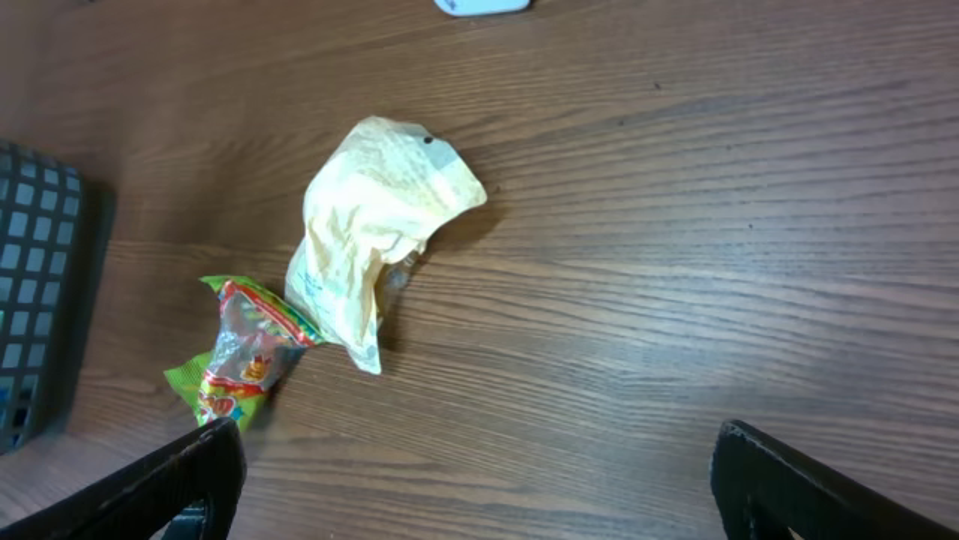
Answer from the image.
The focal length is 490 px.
1. Forward gap along the approach axis between gripper tips and the packet @ (x=225, y=380) (centimetres)? Use a full sentence.
The packet @ (x=225, y=380) lies ahead of the gripper tips, along the gripper axis, by 25.8 centimetres.
2. Operator question: is the packet @ (x=225, y=380) on the right of the gripper? True or false?
false
